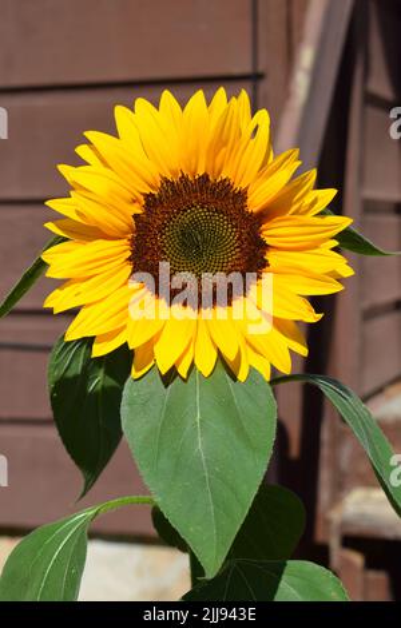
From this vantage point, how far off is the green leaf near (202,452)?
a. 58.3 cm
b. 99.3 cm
b
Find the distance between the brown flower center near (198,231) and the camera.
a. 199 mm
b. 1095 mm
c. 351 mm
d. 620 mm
b
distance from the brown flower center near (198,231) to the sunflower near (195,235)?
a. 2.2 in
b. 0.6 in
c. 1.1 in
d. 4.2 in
b
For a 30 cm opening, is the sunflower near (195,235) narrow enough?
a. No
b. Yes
b
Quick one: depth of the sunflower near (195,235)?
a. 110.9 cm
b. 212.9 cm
a
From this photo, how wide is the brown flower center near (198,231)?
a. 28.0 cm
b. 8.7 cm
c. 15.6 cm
b
